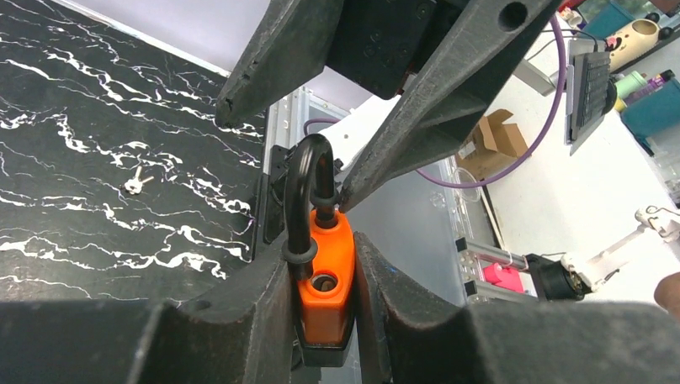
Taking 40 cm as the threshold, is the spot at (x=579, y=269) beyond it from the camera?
yes
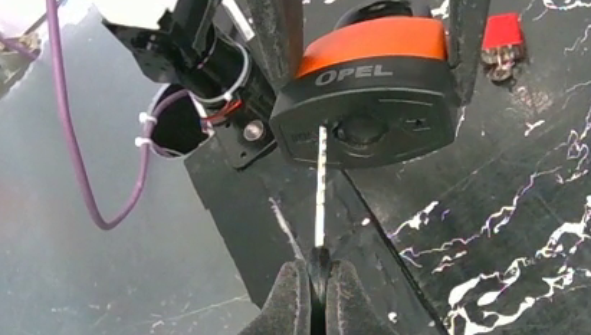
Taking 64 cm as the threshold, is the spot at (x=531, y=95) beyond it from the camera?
no
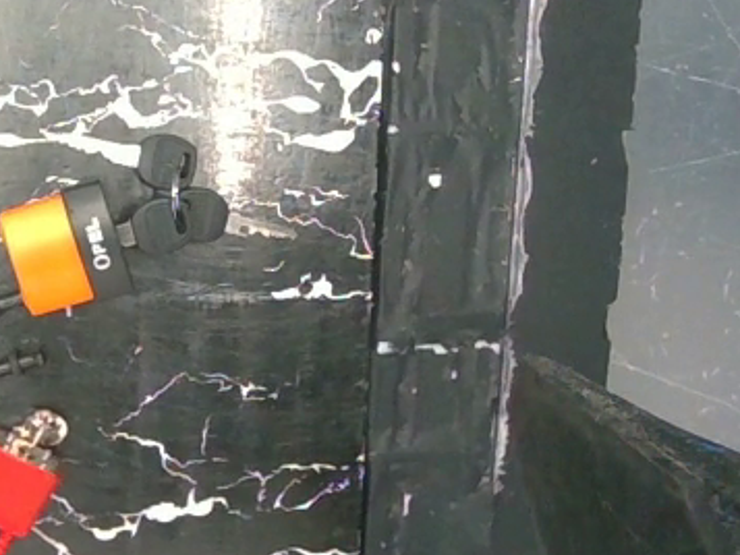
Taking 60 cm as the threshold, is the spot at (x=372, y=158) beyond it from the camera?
no
